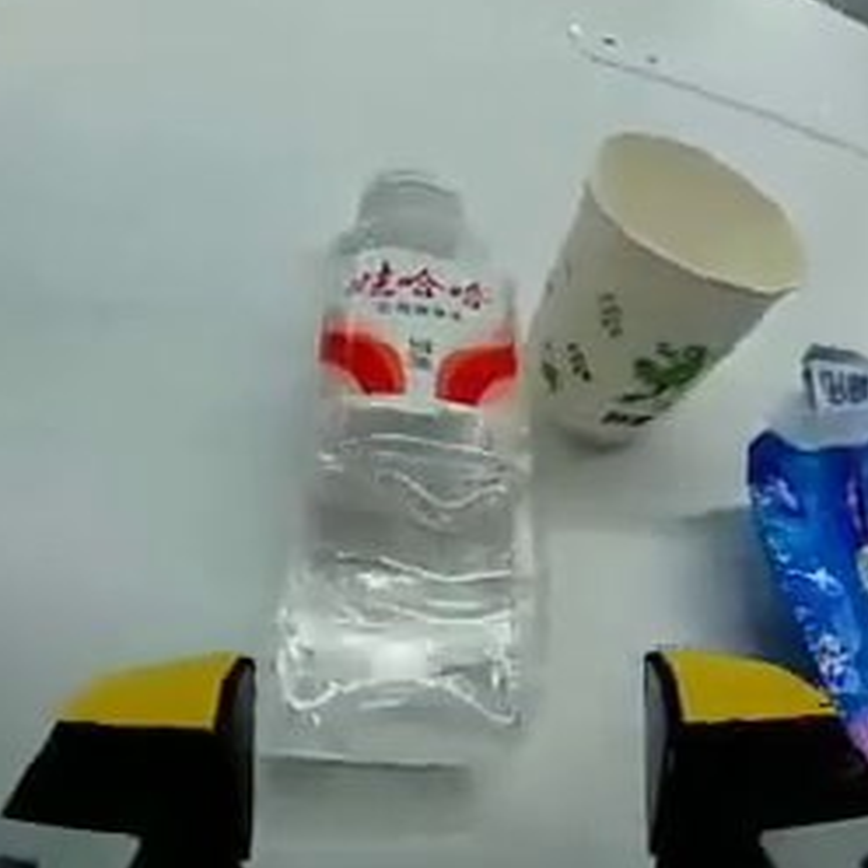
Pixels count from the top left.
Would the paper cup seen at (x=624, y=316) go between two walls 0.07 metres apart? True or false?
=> True.
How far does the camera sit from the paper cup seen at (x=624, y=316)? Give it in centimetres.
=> ~19.0 centimetres.
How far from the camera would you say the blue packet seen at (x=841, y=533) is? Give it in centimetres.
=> ~20.6 centimetres.
